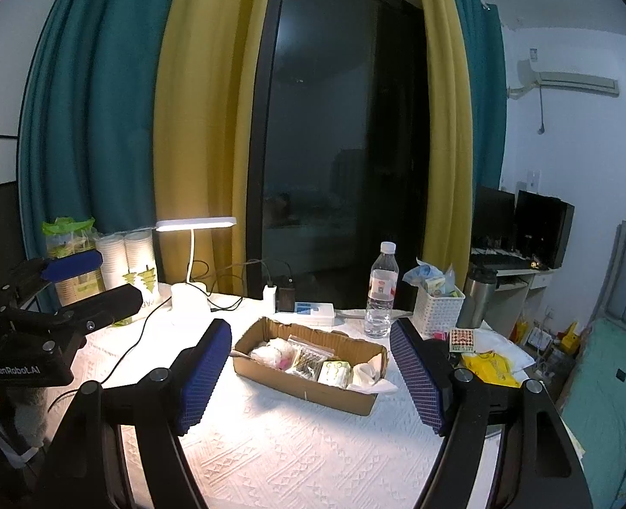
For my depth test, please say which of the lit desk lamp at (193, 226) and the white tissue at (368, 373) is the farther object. lit desk lamp
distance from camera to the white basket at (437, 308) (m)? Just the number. 0.563
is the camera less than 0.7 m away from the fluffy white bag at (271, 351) yep
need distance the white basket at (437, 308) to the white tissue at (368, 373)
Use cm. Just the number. 27.8
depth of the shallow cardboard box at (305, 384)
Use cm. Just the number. 38.6
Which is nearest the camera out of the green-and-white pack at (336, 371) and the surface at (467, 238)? green-and-white pack at (336, 371)
